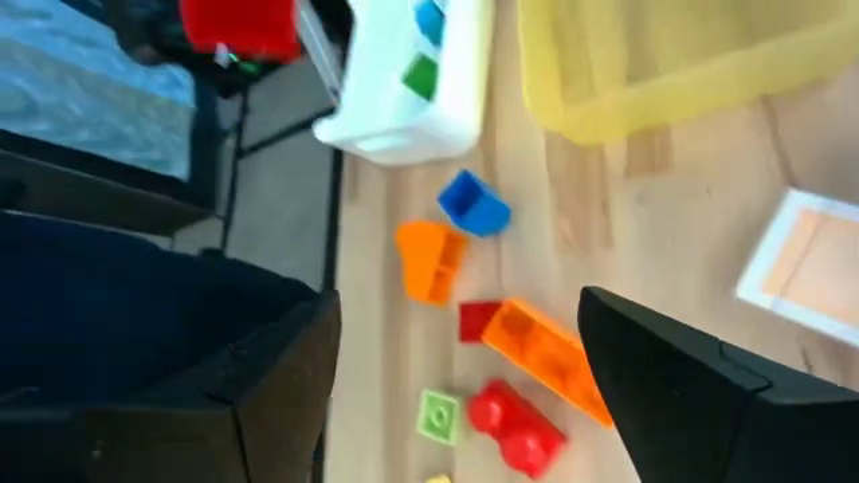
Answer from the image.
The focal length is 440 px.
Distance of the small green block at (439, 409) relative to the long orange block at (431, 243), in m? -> 0.127
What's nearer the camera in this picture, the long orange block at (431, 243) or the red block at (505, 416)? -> red block
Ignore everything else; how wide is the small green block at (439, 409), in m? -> 0.030
